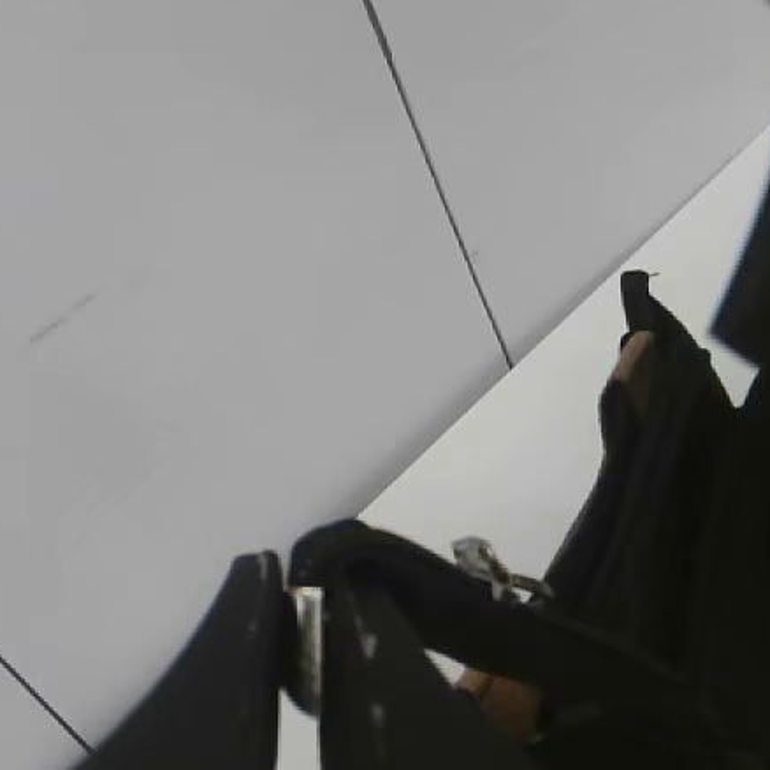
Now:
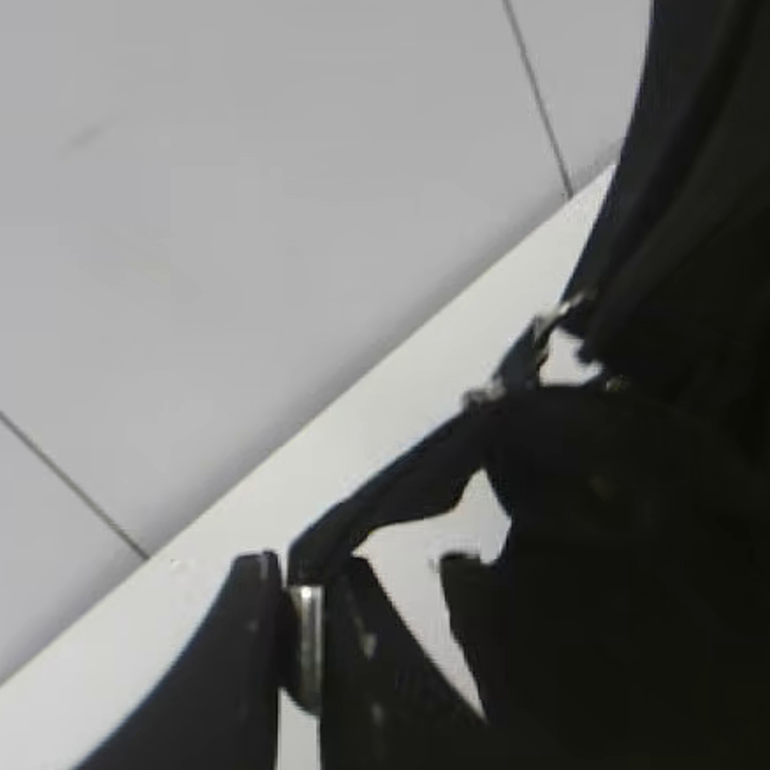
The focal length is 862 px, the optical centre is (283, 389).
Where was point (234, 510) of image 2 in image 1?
hidden
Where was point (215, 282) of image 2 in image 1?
[173, 471]
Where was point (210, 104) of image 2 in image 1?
[167, 309]
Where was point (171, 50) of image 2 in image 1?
[131, 264]
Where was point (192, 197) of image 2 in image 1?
[150, 393]
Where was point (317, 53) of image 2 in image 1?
[266, 262]
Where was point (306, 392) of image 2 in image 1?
hidden
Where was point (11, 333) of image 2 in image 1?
out of view
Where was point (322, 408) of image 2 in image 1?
hidden
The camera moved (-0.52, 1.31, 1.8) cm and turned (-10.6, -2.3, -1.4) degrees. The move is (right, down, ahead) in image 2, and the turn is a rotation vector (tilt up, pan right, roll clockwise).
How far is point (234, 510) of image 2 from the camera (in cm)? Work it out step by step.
In image 1: hidden, so can't triangulate
Estimated depth ≈ 50.0 cm
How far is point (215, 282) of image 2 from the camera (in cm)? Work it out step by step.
In image 1: (173, 471)
Lens distortion: small
With the camera's turn undone = (173, 471) rotated by (10.6, 2.3, 1.4) degrees = (208, 309)
Parallax in y = 309 - 282 = 27 px
Pixels from centre = 309 - 389 = -80 px
Depth = (focal length · move down - pixels from centre · move ahead) / parallax = (862 · 1.31 - (-80) · 1.8) / 27 = (1129.22 - (-144)) / 27 = 1273.22 / 27 = 47.2 cm
